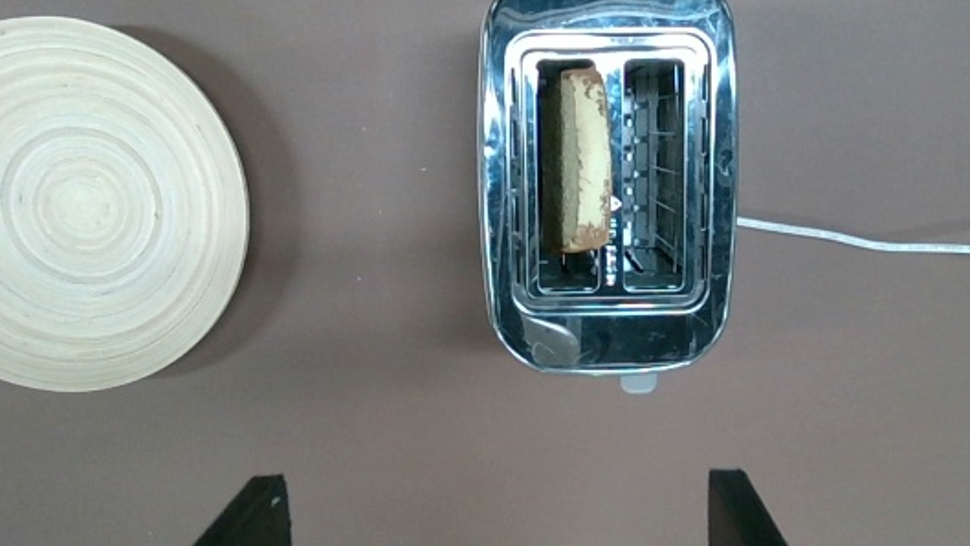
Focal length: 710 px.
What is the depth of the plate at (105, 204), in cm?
58.5
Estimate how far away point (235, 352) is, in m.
0.624
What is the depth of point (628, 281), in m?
0.441
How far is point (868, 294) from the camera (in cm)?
62.4
